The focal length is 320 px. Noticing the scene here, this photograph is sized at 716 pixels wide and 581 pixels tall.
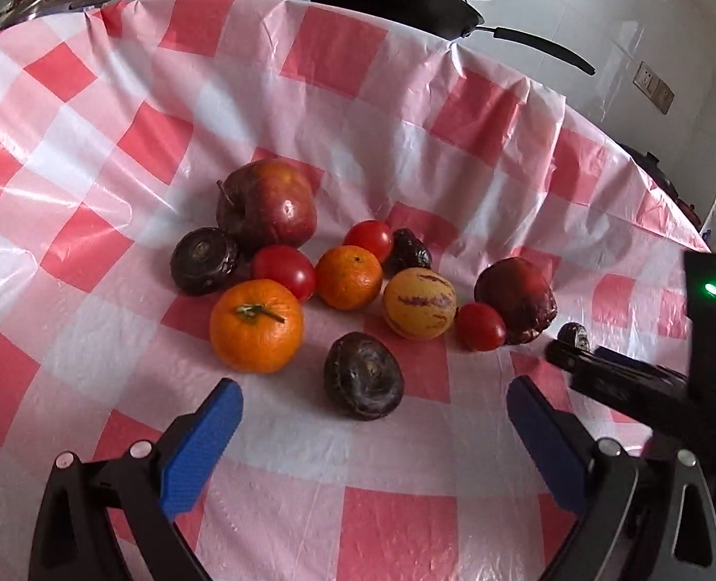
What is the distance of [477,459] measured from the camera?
0.479 ft

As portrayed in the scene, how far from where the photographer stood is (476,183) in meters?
0.209

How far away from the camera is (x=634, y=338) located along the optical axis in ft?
0.816

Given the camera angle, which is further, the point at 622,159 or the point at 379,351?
the point at 622,159

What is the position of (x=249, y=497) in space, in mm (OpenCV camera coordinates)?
(-45, 83, 106)

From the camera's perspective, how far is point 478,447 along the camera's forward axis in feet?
0.498

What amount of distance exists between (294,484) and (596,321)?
30.3 cm

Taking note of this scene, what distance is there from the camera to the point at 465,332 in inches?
7.86

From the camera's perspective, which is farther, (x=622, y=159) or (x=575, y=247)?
(x=575, y=247)

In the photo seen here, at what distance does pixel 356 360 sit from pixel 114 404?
118 mm

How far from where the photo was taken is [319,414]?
5.70 inches

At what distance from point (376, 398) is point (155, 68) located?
274mm

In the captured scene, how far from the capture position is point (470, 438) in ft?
0.510

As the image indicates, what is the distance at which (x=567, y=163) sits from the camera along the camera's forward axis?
0.619ft

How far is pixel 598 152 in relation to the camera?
0.584 ft

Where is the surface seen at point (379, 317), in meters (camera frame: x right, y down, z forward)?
(0.014, 0.017, 0.204)

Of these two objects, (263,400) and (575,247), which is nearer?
(263,400)

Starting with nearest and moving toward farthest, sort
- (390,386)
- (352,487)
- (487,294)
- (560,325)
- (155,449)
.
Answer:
(155,449) → (352,487) → (390,386) → (487,294) → (560,325)

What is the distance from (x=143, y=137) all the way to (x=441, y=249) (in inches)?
10.02

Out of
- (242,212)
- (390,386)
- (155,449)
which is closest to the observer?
(155,449)

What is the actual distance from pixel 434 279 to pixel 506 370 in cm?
8.9

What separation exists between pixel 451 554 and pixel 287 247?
0.179 meters

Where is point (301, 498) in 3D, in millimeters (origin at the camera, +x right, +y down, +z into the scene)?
(-25, 86, 112)
